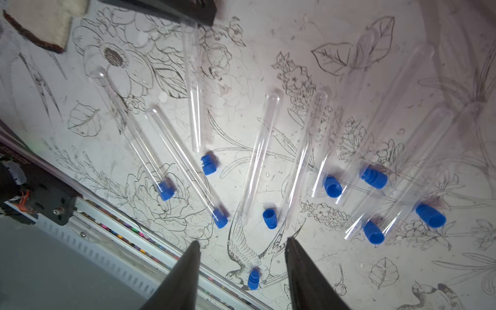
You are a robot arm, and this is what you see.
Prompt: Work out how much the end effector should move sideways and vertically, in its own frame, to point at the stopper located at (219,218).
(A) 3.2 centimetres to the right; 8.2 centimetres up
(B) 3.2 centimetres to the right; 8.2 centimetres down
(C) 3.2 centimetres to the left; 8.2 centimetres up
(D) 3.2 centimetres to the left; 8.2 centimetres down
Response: D

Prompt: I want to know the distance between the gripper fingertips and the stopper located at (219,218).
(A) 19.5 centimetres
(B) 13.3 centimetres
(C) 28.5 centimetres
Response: B

